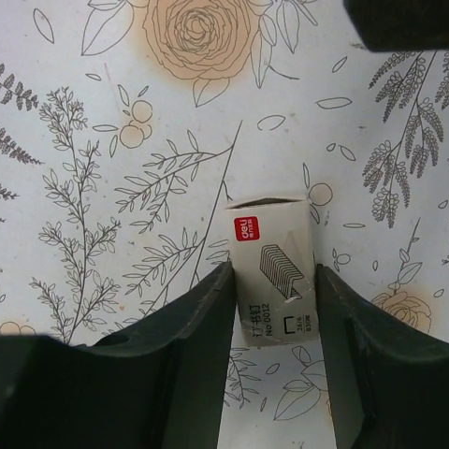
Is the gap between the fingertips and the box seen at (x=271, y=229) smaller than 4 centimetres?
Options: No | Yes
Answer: Yes
